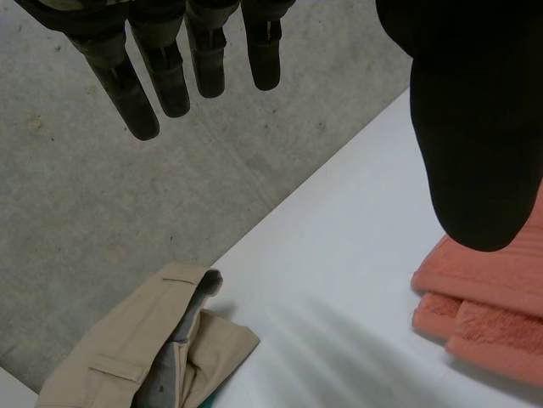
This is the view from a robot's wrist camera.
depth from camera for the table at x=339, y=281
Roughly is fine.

Approximately 0.37 m

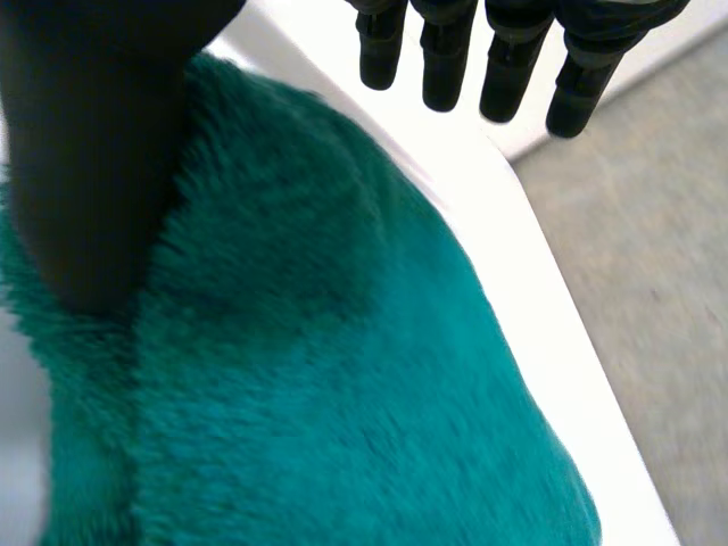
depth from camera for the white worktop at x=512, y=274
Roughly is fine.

Approximately 0.46 m

